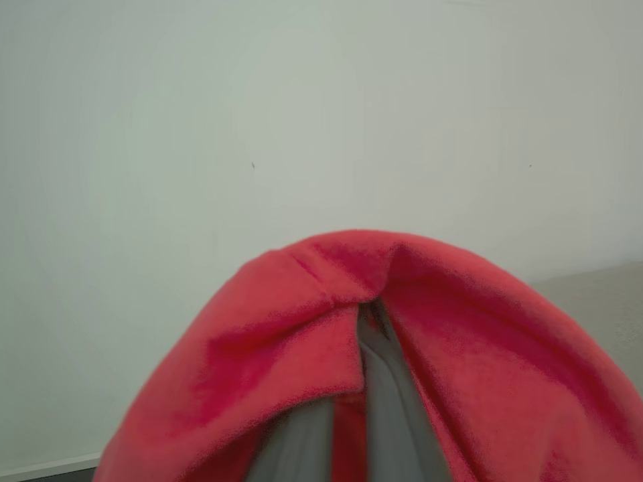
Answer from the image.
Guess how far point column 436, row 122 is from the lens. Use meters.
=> Around 0.602 m.
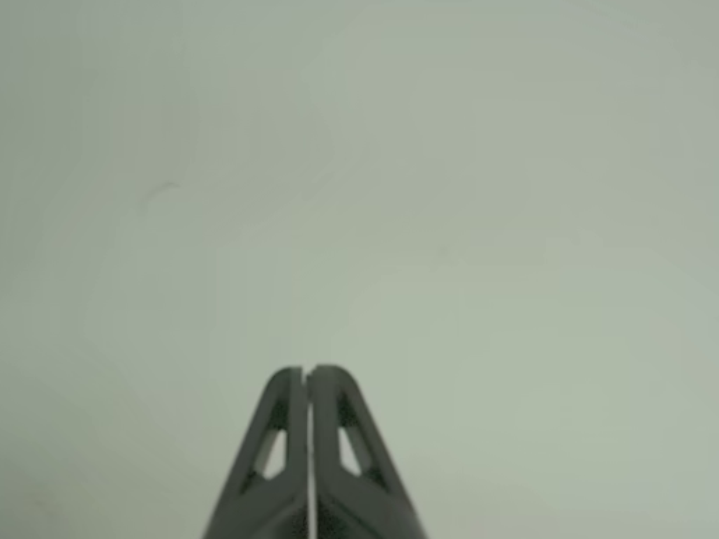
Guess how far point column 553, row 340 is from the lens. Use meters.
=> Around 0.645 m.
